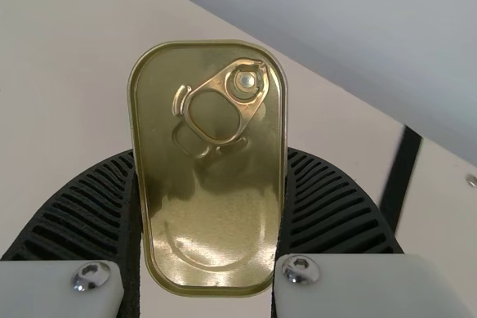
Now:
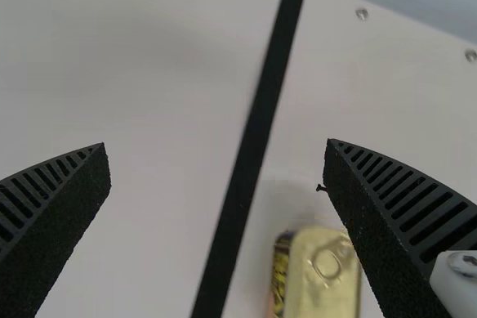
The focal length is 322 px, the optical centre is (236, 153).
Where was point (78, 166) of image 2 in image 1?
on the gripper
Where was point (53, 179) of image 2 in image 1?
on the gripper
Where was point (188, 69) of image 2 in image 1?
hidden
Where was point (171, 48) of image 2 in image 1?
hidden
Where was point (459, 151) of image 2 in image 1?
out of view
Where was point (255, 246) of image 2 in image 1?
out of view
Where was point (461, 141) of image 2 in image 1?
out of view
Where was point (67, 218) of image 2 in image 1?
on the gripper
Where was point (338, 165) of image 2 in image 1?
on the gripper
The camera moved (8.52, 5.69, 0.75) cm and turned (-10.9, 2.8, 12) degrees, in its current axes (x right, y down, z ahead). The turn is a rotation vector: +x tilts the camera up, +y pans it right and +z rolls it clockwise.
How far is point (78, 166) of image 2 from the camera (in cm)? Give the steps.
Match in image 1: it moves with the camera, so can't triangulate
Depth ≈ 10.2 cm
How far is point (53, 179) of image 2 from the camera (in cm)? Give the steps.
Match in image 1: it moves with the camera, so can't triangulate
Depth ≈ 9.4 cm
